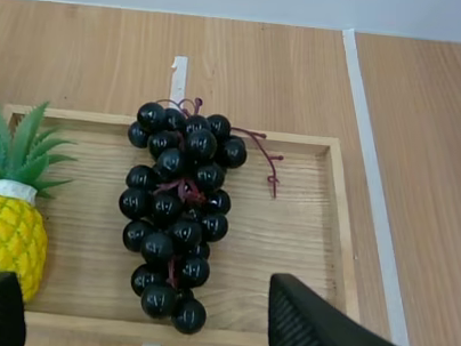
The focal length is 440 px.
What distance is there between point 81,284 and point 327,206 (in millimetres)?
185

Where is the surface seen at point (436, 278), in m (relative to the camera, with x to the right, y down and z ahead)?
(0.148, 0.077, 0.330)

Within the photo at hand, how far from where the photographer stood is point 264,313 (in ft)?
0.961

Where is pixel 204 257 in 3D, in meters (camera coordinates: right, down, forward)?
(-0.017, 0.055, 0.286)

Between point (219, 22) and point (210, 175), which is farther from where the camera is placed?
point (219, 22)

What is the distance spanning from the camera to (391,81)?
425 millimetres

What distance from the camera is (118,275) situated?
0.954 ft

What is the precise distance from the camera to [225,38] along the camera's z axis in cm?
42.7

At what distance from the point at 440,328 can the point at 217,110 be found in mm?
234

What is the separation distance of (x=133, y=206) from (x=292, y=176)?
13.1 cm

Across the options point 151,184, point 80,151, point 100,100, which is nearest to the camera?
point 151,184

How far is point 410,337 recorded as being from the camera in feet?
1.005

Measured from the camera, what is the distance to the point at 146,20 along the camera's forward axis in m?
0.426

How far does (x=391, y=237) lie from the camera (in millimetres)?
342

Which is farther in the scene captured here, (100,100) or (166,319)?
(100,100)

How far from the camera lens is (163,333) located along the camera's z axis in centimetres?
26.5

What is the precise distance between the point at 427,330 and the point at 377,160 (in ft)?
0.446

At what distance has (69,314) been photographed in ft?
0.899

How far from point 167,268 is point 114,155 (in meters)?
0.112

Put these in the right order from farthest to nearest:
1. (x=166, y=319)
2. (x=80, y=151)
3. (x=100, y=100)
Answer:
(x=100, y=100), (x=80, y=151), (x=166, y=319)

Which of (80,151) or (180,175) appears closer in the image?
(180,175)

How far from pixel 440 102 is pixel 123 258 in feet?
1.040

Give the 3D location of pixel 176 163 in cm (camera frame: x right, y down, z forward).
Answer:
(-3.5, -0.6, 28.5)
